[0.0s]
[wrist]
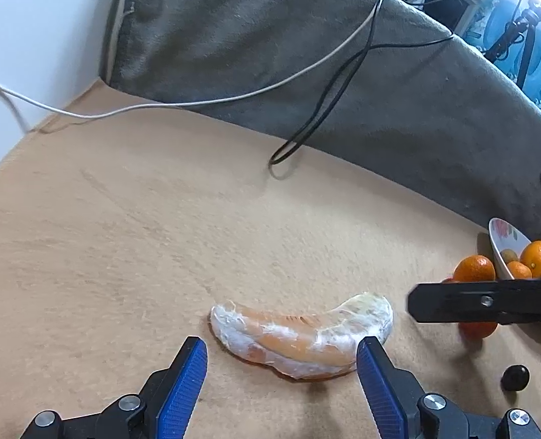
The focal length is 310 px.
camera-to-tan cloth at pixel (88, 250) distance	0.142 metres
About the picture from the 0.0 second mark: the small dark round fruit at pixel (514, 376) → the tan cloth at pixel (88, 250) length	0.305 metres
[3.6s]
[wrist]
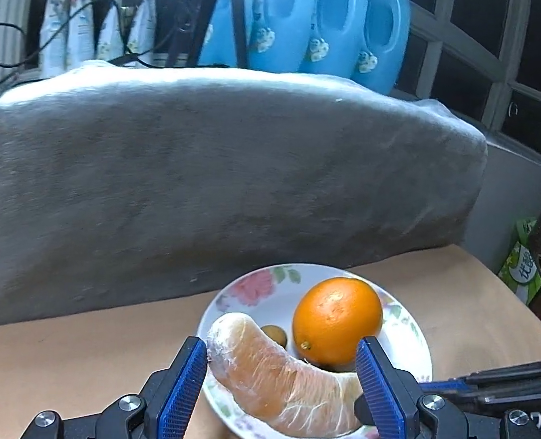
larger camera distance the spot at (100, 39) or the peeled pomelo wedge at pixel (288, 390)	the spot at (100, 39)
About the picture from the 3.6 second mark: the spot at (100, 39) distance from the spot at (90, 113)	0.540 metres
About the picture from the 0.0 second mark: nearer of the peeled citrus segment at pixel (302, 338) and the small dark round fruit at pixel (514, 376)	the peeled citrus segment
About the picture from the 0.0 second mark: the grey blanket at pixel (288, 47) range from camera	0.261 metres
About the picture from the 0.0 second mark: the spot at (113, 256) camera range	0.146 metres
